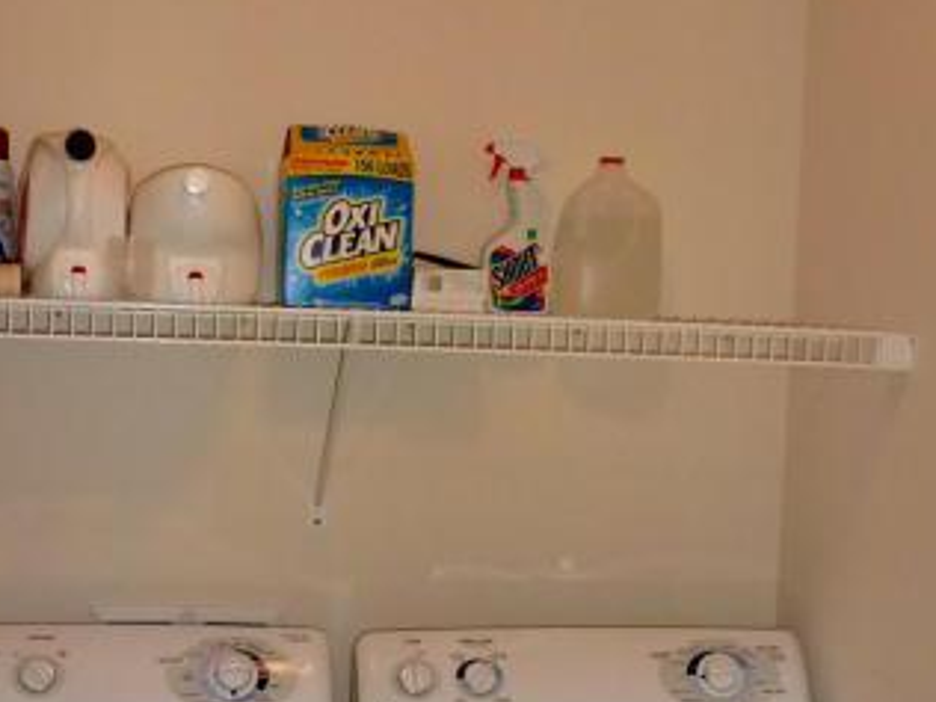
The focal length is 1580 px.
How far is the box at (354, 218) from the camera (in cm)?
213.0
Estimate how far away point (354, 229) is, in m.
2.067
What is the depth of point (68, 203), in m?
2.040
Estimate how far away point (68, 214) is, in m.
2.040
